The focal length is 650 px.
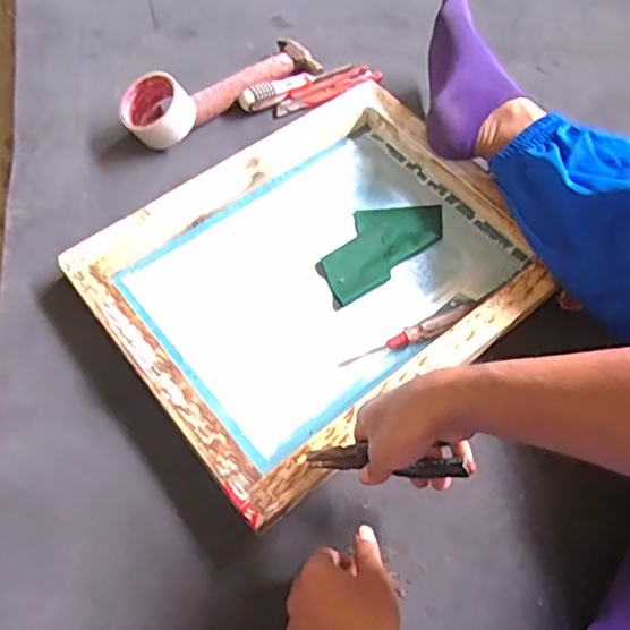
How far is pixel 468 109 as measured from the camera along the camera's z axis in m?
0.753

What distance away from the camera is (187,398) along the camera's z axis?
64.2cm

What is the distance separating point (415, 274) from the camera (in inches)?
29.21

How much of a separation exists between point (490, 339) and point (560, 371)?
0.258 meters

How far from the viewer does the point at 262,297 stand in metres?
0.744

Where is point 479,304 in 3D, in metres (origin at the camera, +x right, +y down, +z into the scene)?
(0.175, -0.011, 0.688)

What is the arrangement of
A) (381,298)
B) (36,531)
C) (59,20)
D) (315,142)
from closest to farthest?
(36,531) → (381,298) → (315,142) → (59,20)

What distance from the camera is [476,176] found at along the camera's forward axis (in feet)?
2.483

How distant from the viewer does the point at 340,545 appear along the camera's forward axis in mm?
601

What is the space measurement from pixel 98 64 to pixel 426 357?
609 mm

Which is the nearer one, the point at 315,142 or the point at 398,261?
the point at 398,261

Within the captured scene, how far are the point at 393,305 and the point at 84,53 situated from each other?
56.1 centimetres

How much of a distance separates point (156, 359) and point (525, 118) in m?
0.483

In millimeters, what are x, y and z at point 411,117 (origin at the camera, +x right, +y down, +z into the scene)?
(120, -246, 806)

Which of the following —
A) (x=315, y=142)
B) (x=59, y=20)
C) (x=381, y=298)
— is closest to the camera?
(x=381, y=298)

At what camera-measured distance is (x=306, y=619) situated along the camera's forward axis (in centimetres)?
50.6

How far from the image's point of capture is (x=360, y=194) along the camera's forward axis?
2.630 feet

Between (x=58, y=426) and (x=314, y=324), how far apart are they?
0.947ft

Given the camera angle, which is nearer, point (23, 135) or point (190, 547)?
point (190, 547)

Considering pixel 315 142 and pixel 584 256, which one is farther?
pixel 315 142

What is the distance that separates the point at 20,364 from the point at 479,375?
0.492 metres

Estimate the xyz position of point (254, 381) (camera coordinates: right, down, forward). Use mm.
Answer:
(-65, 71, 690)

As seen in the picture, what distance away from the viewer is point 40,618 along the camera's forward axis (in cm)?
58.0
